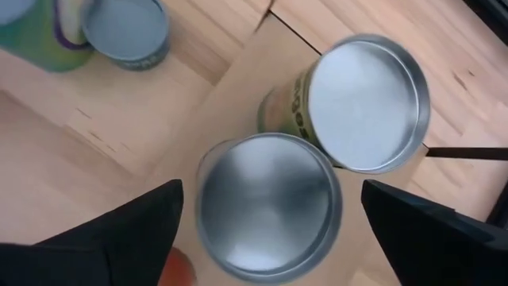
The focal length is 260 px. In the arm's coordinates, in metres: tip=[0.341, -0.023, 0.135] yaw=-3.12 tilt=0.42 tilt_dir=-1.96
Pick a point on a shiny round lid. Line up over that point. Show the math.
Shiny round lid: pixel (271, 194)
Going straight down, the gripper lands at: (273, 186)
Gap right in the picture ≈ -0.001 m
Gap up in the picture ≈ -0.003 m
Picture right, in the arm's axes = (cos(yaw), sin(yaw)) = (cos(-3.12), sin(-3.12)) = (-1.000, -0.022)
Picture up, in the arm's axes = (-sin(yaw), cos(yaw)) = (0.022, -1.000)
Move = gap right × picture right + gap up × picture up = -0.001 × (-1.000, -0.022) + (-0.003) × (0.022, -1.000) = (0.001, 0.003) m
Target = tip + move = (0.341, -0.023) + (0.001, 0.003) = (0.342, -0.020) m
Distance to move = √(0.001² + 0.003²) = 0.003 m
Lined up before the move (within 0.02 m)? 0.003 < 0.02, so yes
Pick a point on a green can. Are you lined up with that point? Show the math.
Green can: pixel (41, 32)
Going straight down, the gripper lands at: (273, 186)
Gap right in the picture ≈ -0.135 m
Gap up in the picture ≈ 0.091 m
Picture right, in the arm's axes = (cos(yaw), sin(yaw)) = (cos(-3.12), sin(-3.12)) = (-1.000, -0.022)
Picture up, in the arm's axes = (-sin(yaw), cos(yaw)) = (0.022, -1.000)
Move = gap right × picture right + gap up × picture up = -0.135 × (-1.000, -0.022) + 0.091 × (0.022, -1.000) = (0.137, -0.088) m
Target = tip + move = (0.341, -0.023) + (0.137, -0.088) = (0.478, -0.111) m
Distance to move = √(0.137² + (-0.088)²) = 0.163 m
Lined up (within 0.02 m)? 0.163 ≥ 0.02, so no
